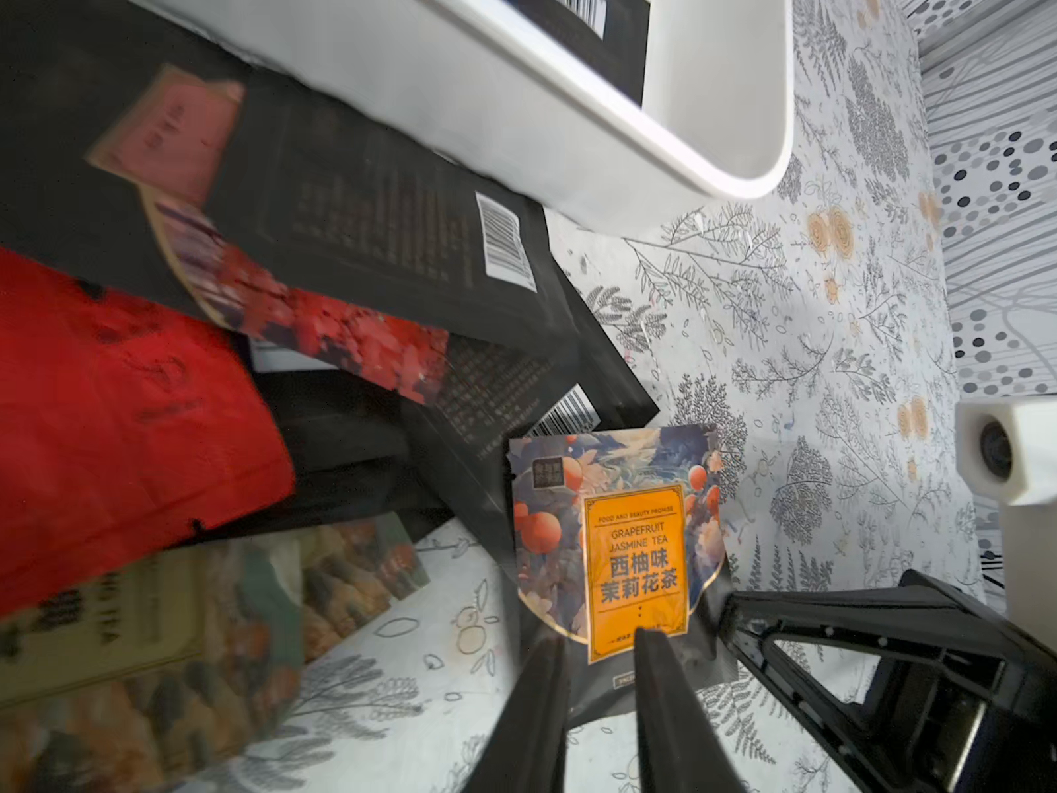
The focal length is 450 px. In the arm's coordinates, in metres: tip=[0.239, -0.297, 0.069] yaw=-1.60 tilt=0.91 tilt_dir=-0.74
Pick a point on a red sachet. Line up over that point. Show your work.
Red sachet: at (117, 441)
Going straight down, the gripper lands at: (476, 599)
Gap right in the picture ~ -0.079 m
Gap up in the picture ~ 0.040 m
Picture right, in the arm's axes = (cos(yaw), sin(yaw)) = (cos(-1.60), sin(-1.60)) = (-0.029, -1.000)
Picture up, in the arm's axes = (-sin(yaw), cos(yaw)) = (1.000, -0.029)
Move = gap right * picture right + gap up * picture up = -0.079 * (-0.029, -1.000) + 0.040 * (1.000, -0.029) = (0.042, 0.078) m
Target = tip + move = (0.239, -0.297) + (0.042, 0.078) = (0.281, -0.219) m
Distance to move = sqrt(0.042**2 + 0.078**2) = 0.089 m
Already lined up (within 0.02 m)? 0.089 >= 0.02, so no
